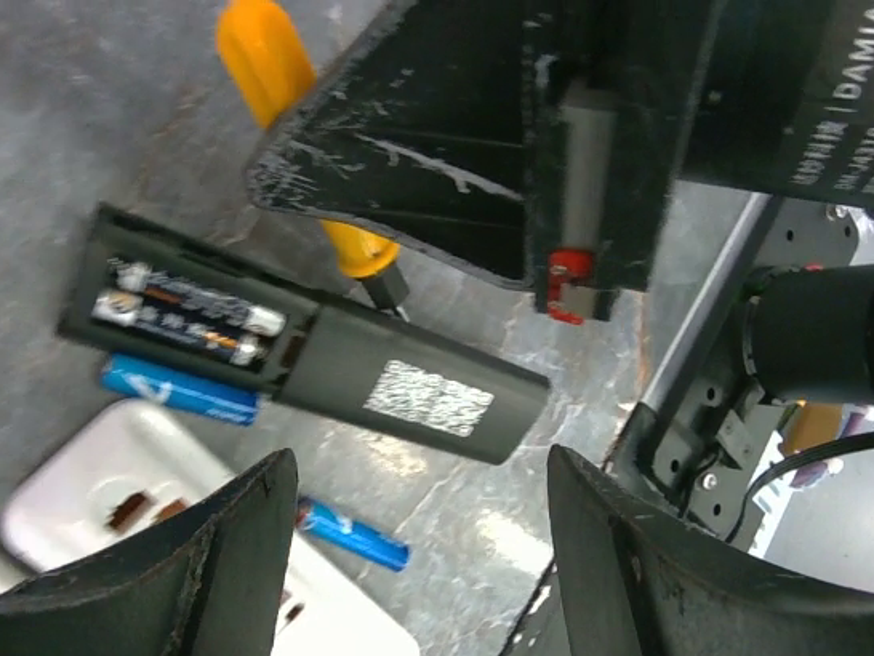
the blue battery @ (x=133, y=376) depth from viewpoint	17 cm
the blue battery @ (x=133, y=376) side-to-side offset	Left by 8 cm
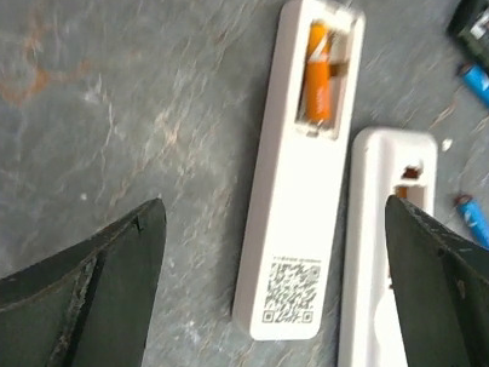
the blue battery @ (x=476, y=79) depth from viewpoint	28 cm
the blue battery @ (x=476, y=79) side-to-side offset	Right by 12 cm
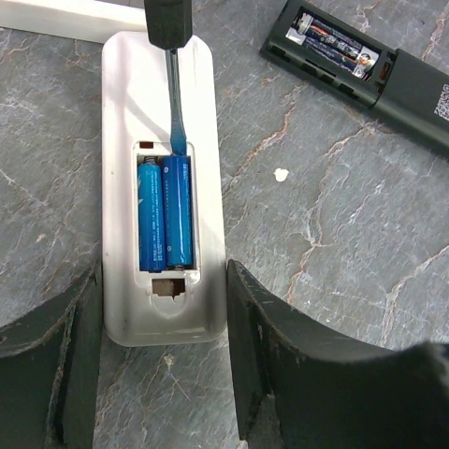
the blue battery @ (x=175, y=166) depth from viewpoint	15 cm
